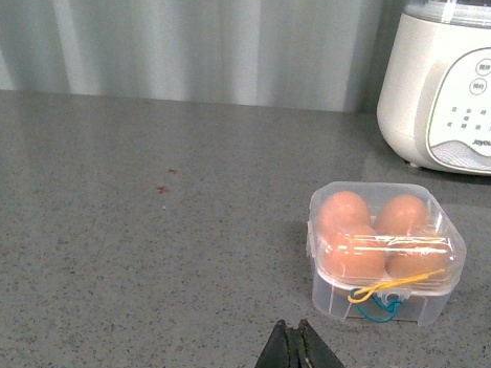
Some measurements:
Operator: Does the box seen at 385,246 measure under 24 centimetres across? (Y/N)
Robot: Y
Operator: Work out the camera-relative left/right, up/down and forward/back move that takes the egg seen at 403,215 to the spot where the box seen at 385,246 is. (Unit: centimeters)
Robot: Left: 2.7 centimetres / down: 2.4 centimetres / back: 4.1 centimetres
